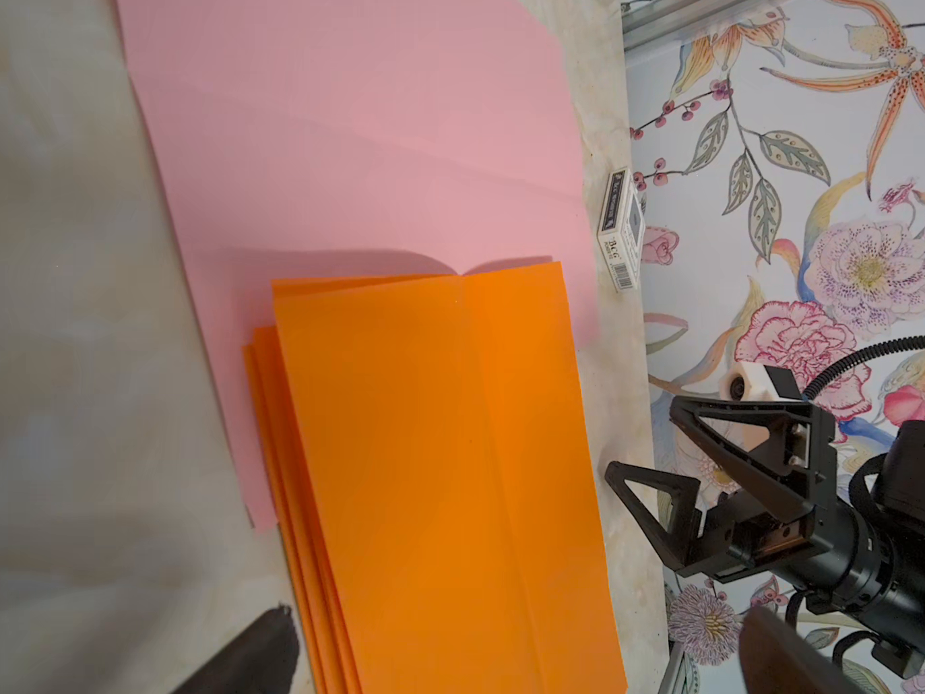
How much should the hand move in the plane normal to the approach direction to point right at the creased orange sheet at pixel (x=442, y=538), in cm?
2.8cm to the left, then 3.6cm down
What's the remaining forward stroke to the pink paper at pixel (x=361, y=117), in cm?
approximately 11.1cm
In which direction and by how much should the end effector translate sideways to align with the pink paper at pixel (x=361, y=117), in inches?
2.1in to the left
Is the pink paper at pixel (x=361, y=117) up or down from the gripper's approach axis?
up
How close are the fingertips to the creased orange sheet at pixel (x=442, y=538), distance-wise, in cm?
approximately 7.7cm
